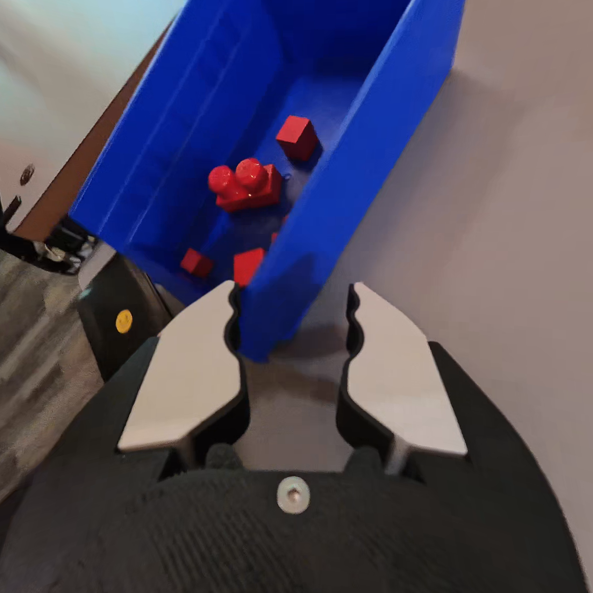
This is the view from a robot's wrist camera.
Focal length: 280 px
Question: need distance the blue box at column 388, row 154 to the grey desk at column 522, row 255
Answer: About 11.3 centimetres

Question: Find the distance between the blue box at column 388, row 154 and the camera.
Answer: About 20.4 centimetres

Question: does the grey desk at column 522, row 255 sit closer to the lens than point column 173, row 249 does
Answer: Yep

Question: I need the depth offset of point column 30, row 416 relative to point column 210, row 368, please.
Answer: About 149.5 centimetres

